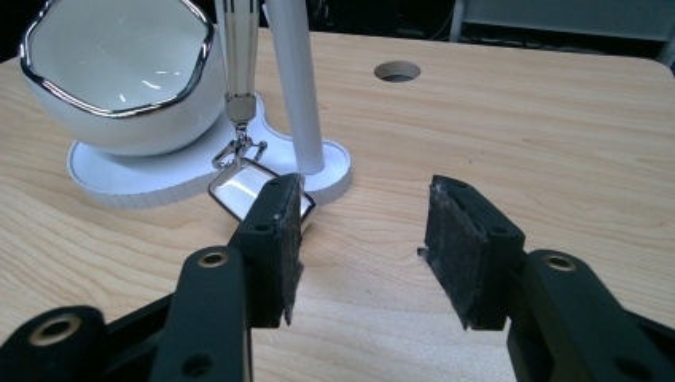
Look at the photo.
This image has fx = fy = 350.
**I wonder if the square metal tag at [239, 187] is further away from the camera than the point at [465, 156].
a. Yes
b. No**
b. No

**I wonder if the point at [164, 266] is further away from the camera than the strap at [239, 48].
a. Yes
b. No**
a. Yes

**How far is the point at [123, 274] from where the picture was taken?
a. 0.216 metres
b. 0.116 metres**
a. 0.216 metres

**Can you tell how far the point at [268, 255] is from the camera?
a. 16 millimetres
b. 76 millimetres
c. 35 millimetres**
b. 76 millimetres

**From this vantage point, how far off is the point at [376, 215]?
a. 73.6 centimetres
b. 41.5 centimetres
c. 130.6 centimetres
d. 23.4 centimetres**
d. 23.4 centimetres

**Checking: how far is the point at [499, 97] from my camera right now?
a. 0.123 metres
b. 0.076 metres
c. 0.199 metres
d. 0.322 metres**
d. 0.322 metres

